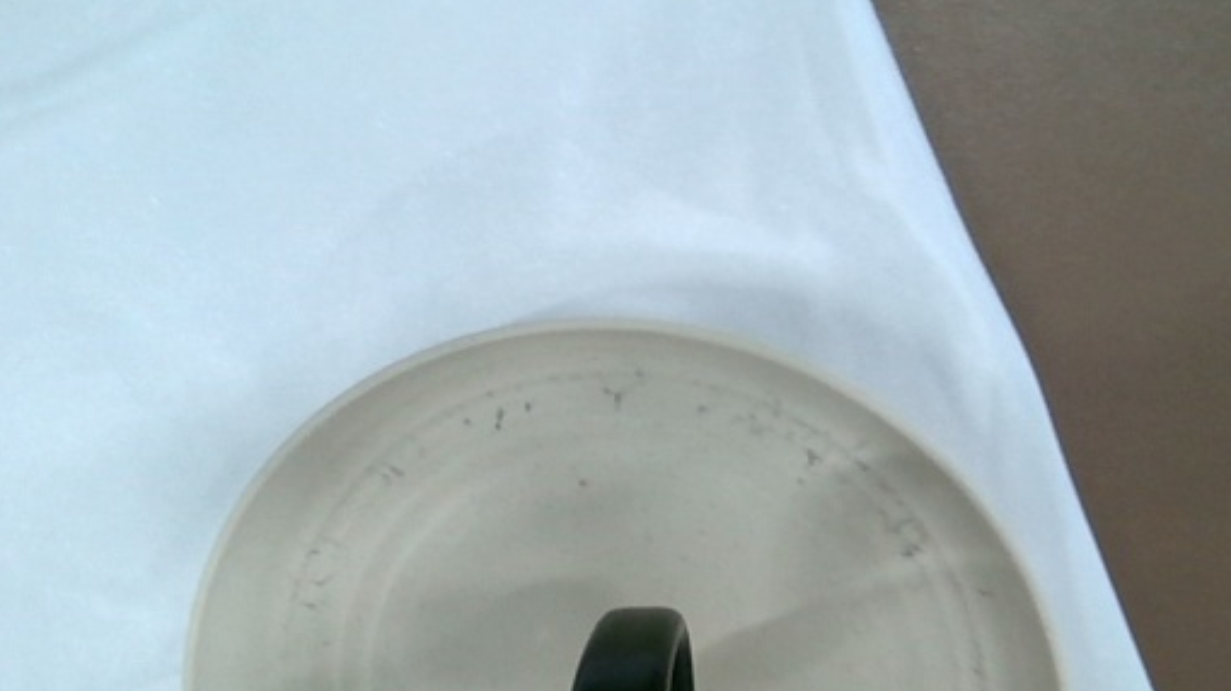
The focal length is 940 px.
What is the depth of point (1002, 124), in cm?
22.7
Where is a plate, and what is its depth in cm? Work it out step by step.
Pixel: (412, 576)
Opposite edges: (203, 582), (1041, 620)
Apparent size = √((1041 - 203)² + (620 - 582)²) = 839 px
Real size ≈ 23.1 cm
Depth = focal length · real size / apparent size = 940 · 23.1 / 839 = 25.9 cm
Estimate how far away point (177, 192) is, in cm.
24.5
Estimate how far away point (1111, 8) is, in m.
0.22
